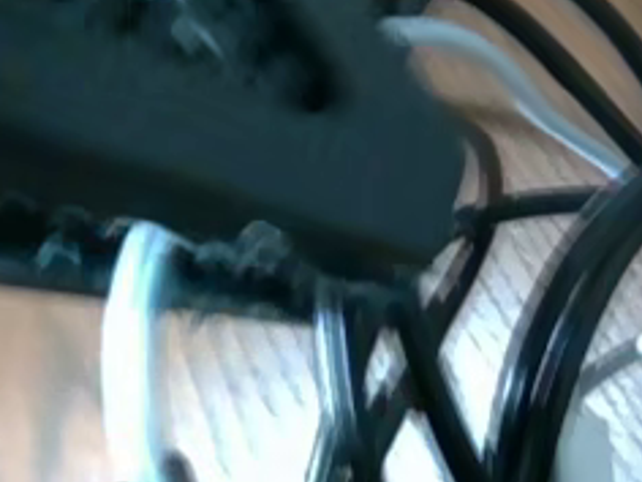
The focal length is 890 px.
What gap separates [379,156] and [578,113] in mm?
134

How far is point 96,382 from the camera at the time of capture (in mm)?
272

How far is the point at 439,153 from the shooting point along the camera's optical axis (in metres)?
0.078

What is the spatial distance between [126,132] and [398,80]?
26 mm

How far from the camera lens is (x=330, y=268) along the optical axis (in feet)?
0.248

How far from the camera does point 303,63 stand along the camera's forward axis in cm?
7.4

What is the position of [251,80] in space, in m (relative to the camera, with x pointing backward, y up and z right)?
(-0.071, 0.013, -0.005)

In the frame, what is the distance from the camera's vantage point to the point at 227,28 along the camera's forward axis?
7.1 cm

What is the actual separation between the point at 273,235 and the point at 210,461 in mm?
184

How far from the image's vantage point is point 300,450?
226 millimetres

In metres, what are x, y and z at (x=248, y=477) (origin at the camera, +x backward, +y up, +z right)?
(-0.234, -0.061, -0.018)

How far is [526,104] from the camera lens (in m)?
0.203

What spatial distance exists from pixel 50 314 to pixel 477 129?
152 mm

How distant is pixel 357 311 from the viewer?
81 mm

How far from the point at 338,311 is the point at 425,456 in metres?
0.134

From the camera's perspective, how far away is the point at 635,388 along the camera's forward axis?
0.588 ft

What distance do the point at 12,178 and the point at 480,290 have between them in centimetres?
15.5

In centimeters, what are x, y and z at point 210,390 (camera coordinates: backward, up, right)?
(-24.6, -4.1, -2.9)
